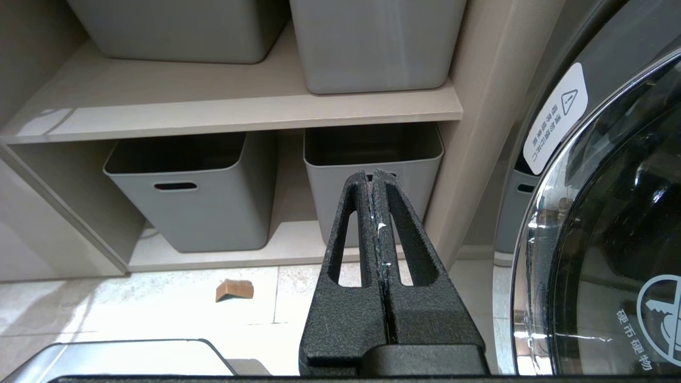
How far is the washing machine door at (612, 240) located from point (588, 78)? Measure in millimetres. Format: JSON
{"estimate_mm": 121}

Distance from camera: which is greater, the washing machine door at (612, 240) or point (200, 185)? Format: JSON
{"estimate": "point (200, 185)"}

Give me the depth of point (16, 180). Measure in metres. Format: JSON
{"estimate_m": 0.57}

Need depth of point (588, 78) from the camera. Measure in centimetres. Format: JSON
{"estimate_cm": 25}

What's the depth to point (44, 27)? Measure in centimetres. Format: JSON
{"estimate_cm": 61}

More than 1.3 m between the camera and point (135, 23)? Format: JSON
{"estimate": false}

